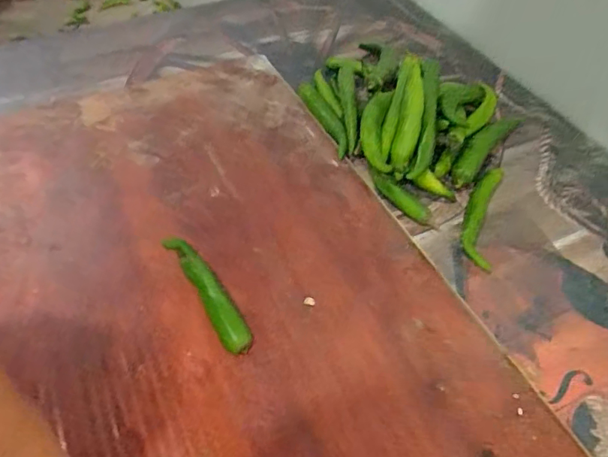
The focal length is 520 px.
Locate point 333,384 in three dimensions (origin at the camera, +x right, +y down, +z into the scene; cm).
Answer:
(2.2, 11.8, 39.1)

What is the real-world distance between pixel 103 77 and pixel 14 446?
50.6 centimetres

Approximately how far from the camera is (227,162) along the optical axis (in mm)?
544

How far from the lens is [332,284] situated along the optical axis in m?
0.451

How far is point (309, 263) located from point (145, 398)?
6.91 inches

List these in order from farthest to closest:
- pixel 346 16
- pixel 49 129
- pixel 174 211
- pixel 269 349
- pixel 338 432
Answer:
pixel 346 16, pixel 49 129, pixel 174 211, pixel 269 349, pixel 338 432

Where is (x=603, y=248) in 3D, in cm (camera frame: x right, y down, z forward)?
(29.5, 2.0, 51.1)

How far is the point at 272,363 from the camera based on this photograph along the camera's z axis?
1.317ft

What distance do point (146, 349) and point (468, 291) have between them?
0.924 feet

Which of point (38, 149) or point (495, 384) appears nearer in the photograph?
point (495, 384)

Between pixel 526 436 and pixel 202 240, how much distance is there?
1.005 feet

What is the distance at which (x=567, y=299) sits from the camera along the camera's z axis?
1.540ft

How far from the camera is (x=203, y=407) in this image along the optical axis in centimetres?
37.5

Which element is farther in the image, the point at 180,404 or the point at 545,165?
the point at 545,165

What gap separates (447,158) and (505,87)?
218mm

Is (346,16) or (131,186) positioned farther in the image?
(346,16)

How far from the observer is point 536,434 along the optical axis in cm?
37.1

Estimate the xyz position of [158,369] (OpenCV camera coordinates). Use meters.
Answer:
(-0.110, 0.107, 0.392)

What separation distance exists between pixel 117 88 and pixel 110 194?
0.569 ft

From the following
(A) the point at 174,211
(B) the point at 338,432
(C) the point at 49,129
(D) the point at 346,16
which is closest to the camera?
(B) the point at 338,432

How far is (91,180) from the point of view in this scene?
0.528 meters

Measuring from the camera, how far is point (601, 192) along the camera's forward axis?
1.843 feet

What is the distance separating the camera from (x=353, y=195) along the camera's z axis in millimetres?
531
